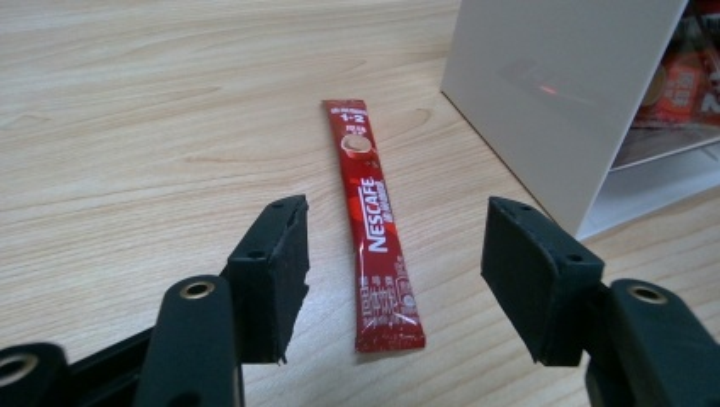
Input: How far away from the viewer does the white box seen at (x=544, y=94) sit (inches)? Return JSON.
Output: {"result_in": 6.3}
Input: Checking: how far is the counter seen at (x=128, y=128) from my camera right now (inches)? Return JSON.
Output: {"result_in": 7.9}
Input: is the camera less than 10 inches away from the red stick sachet seen at (x=374, y=221)
Return JSON.
Output: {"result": true}
Input: How do the surface at (x=634, y=109) and the surface at (x=551, y=112) compare, which is closer to the camera? Return JSON.
Output: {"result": "surface at (x=634, y=109)"}
Input: More than 6 inches between the camera and the surface at (x=321, y=372)? Return JSON.
Output: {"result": false}
Input: What distance separates the white box seen at (x=544, y=94) from the counter seen at (x=128, y=128) (inches)? Return JSON.
Output: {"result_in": 8.3}
Input: Between the surface at (x=467, y=78) and the surface at (x=309, y=61), which is further from where the shot was taken? Return JSON.
Output: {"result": "surface at (x=309, y=61)"}
Input: So which is further, the surface at (x=53, y=187) or the surface at (x=634, y=158)? Return JSON.
Output: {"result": "surface at (x=53, y=187)"}
